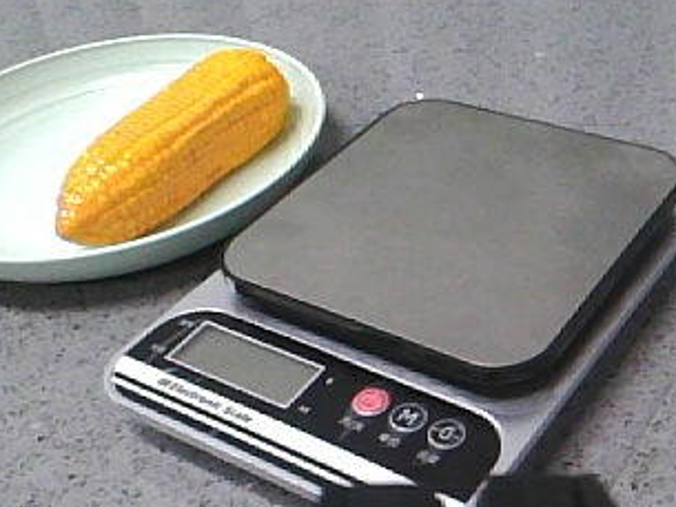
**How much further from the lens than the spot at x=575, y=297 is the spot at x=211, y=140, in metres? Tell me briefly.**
The difference in camera distance, the spot at x=211, y=140 minus the spot at x=575, y=297, is 0.133 m.

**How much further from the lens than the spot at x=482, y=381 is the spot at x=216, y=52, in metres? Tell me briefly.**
The difference in camera distance, the spot at x=216, y=52 minus the spot at x=482, y=381, is 0.183 m.

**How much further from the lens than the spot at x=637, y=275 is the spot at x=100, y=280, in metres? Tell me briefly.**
The difference in camera distance, the spot at x=100, y=280 minus the spot at x=637, y=275, is 0.081 m.

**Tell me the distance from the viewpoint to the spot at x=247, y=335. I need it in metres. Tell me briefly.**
The z-distance from the camera to the spot at x=247, y=335 is 0.387 m.

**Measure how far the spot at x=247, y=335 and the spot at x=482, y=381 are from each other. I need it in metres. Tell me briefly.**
The spot at x=247, y=335 and the spot at x=482, y=381 are 0.090 m apart.

